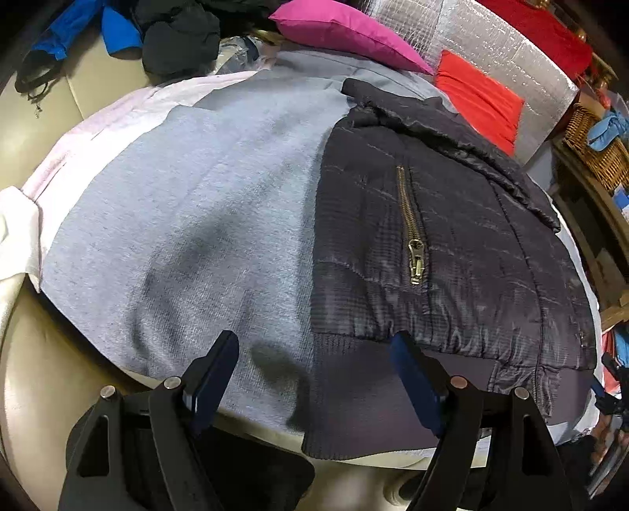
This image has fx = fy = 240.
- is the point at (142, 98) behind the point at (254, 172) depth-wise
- yes
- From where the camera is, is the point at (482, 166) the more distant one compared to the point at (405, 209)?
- yes
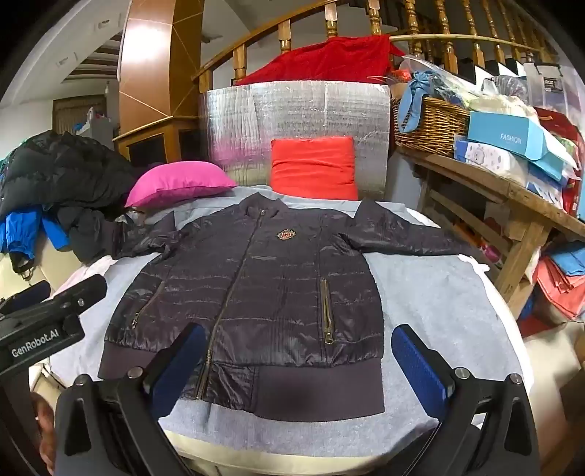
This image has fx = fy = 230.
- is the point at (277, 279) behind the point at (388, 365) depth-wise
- yes
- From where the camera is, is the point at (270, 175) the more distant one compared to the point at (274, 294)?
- yes
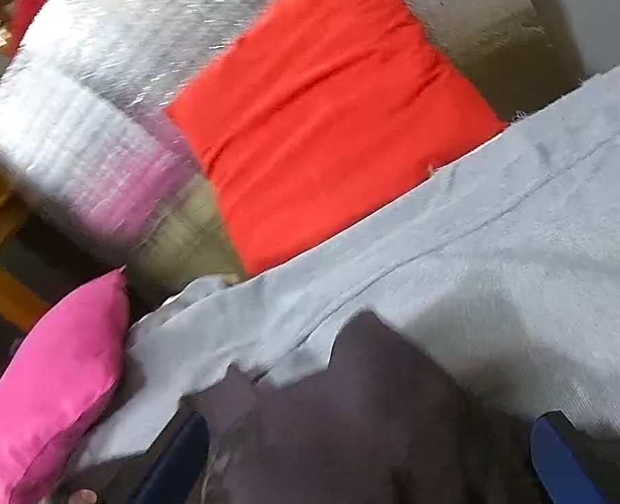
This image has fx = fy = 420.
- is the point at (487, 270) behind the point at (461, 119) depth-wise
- no
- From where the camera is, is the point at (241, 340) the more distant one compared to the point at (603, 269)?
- yes
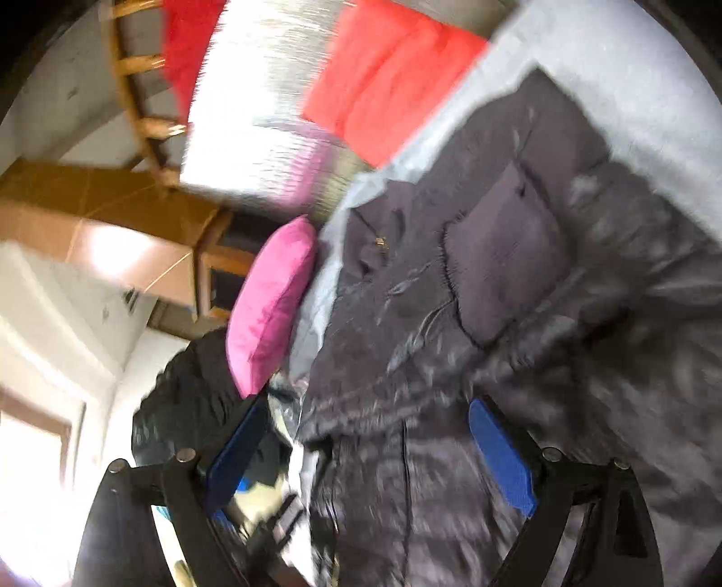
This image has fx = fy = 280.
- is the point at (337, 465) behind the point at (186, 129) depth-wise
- no
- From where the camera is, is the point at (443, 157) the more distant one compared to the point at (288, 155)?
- no
